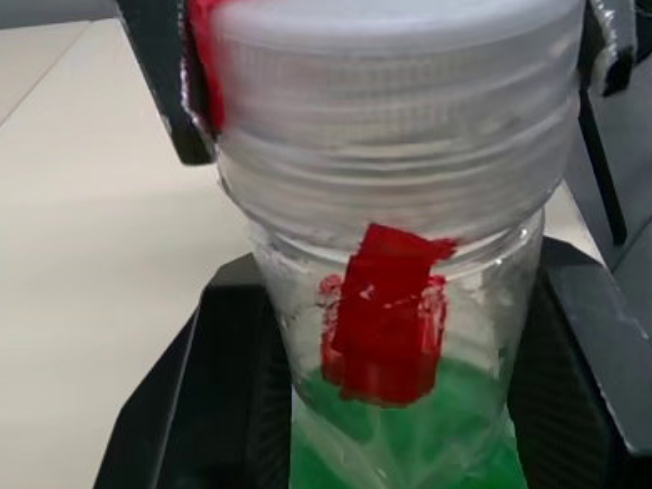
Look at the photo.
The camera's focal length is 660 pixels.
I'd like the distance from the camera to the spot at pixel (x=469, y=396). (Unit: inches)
3 in
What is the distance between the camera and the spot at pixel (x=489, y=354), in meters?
0.07 m
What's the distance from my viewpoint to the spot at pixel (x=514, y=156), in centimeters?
6 cm
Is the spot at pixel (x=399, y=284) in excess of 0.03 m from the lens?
Yes
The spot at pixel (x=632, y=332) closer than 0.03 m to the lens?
No
